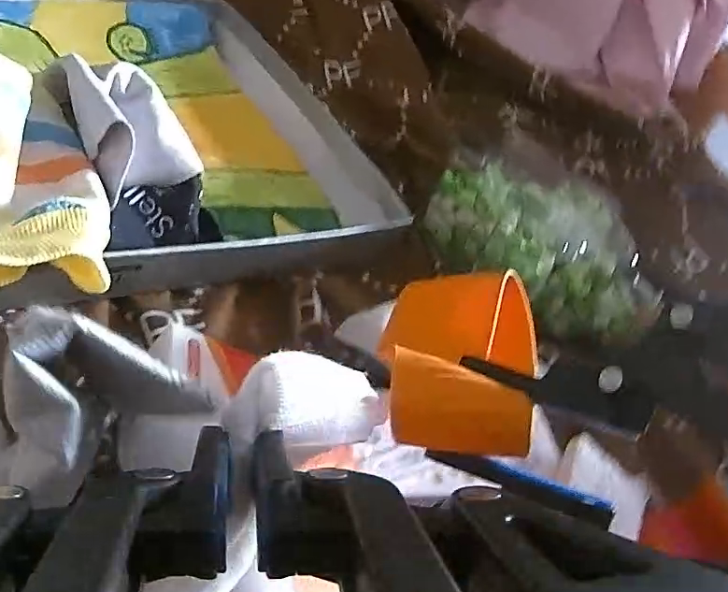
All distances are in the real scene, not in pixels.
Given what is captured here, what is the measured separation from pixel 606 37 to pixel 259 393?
0.57 metres

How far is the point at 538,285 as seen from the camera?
39.5 centimetres

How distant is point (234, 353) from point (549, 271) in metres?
0.21

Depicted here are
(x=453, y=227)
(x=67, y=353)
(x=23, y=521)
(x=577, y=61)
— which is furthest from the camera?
(x=577, y=61)

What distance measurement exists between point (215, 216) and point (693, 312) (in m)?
0.26

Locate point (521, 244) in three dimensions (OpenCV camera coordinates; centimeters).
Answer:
(9.1, -2.9, 39.9)

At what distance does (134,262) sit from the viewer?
274 millimetres

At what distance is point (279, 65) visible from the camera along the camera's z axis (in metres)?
0.47

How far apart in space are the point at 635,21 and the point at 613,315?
1.095 feet

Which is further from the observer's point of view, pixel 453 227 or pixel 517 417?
pixel 453 227

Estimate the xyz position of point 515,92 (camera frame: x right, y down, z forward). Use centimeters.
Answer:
(13.6, -17.4, 58.4)

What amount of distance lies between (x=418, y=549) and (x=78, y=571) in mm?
40

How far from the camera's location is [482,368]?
20.5 cm

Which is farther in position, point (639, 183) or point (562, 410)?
point (639, 183)

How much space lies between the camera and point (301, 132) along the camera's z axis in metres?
0.45

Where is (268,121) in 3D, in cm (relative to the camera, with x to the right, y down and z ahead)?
(-6.3, -11.9, 46.5)

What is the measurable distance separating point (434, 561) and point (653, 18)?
0.63m

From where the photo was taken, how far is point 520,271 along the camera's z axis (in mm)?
393

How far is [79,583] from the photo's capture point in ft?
0.22

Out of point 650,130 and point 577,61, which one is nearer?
point 650,130

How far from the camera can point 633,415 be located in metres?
0.19

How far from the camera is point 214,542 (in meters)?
0.10

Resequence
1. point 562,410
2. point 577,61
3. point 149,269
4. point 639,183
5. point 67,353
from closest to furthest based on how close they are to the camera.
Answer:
point 67,353 < point 562,410 < point 149,269 < point 639,183 < point 577,61
